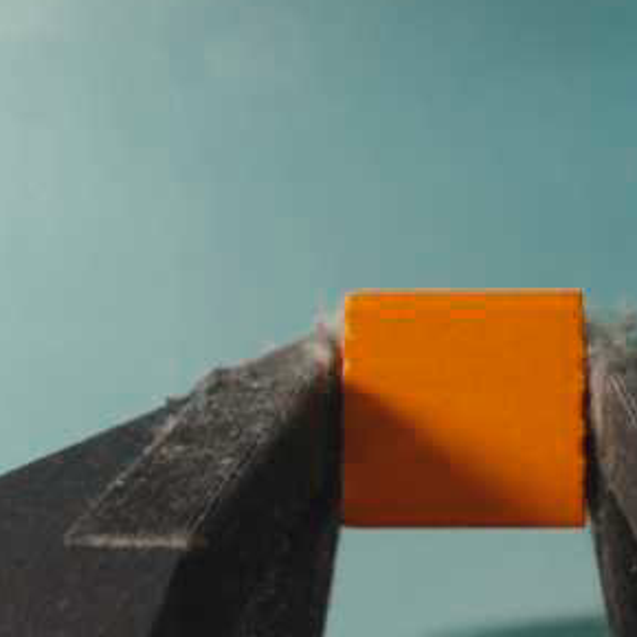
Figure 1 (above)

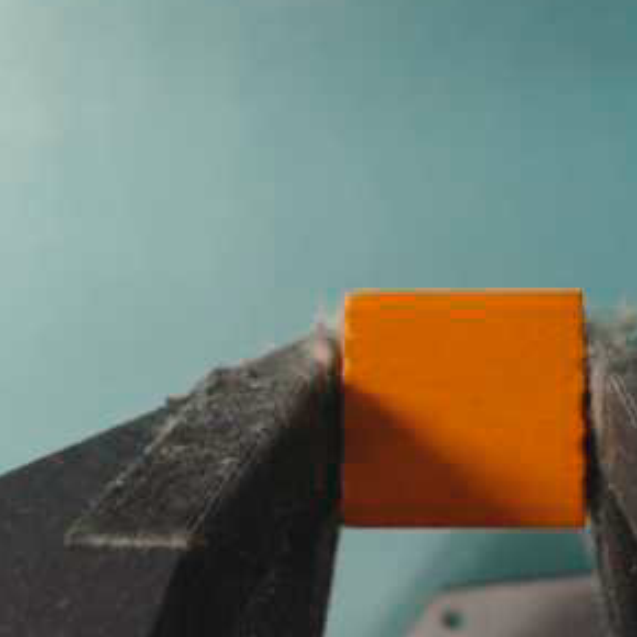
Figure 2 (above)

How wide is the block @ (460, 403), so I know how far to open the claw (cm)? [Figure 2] About 2.4 cm
